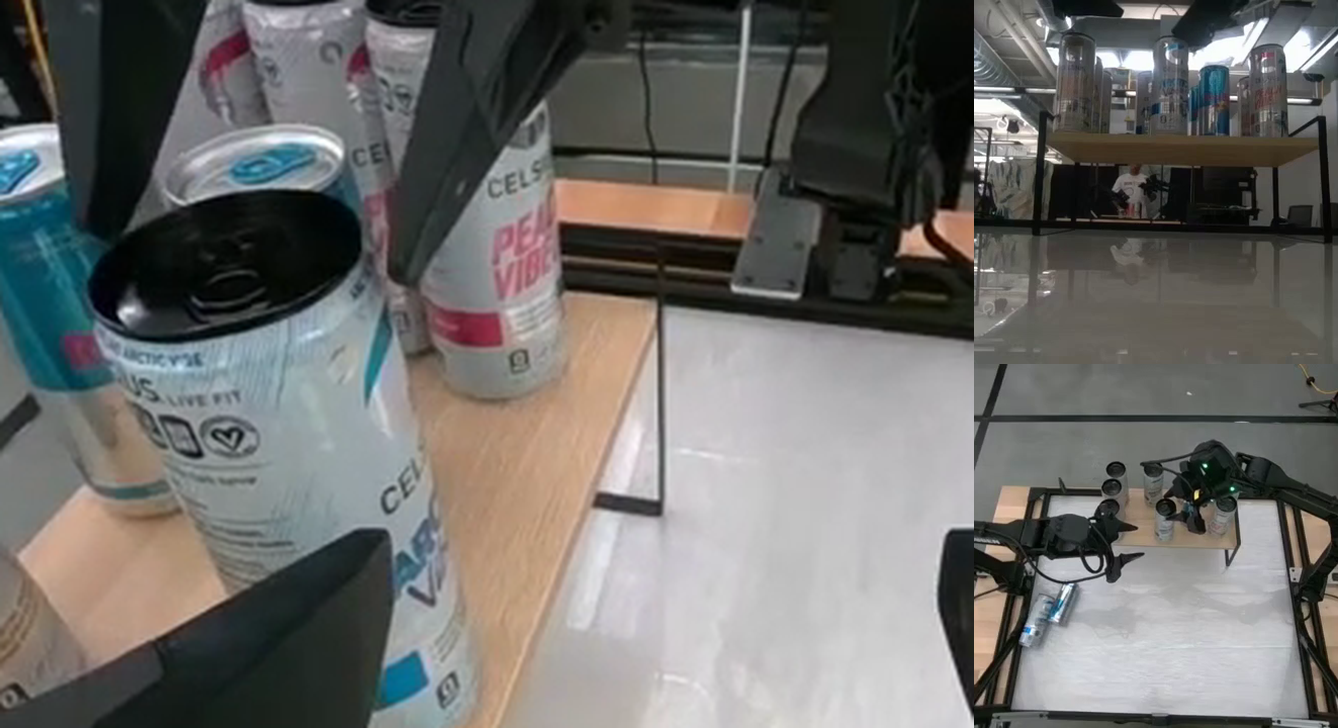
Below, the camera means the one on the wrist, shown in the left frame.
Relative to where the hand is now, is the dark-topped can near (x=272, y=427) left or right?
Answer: left
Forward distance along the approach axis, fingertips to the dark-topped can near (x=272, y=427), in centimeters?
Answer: 6.6
